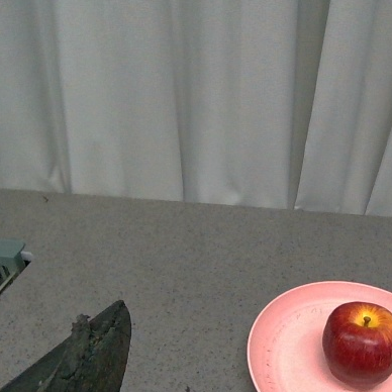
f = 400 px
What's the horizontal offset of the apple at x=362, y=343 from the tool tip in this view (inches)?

3 in to the right

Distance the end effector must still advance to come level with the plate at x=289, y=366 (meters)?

about 0.22 m

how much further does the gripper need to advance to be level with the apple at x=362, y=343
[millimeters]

about 196 mm

